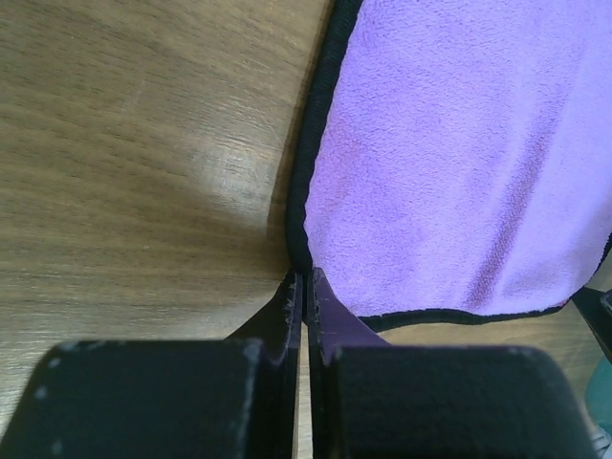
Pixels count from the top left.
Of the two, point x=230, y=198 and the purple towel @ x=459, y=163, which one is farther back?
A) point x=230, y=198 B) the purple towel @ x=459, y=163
B)

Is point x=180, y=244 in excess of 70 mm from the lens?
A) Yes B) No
A)

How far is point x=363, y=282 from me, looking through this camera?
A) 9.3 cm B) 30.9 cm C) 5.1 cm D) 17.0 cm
D)

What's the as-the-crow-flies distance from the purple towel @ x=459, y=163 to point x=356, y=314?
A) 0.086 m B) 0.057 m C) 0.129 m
A)

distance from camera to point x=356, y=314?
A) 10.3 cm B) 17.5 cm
B)

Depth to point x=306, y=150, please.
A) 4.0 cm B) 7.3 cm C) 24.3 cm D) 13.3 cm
D)

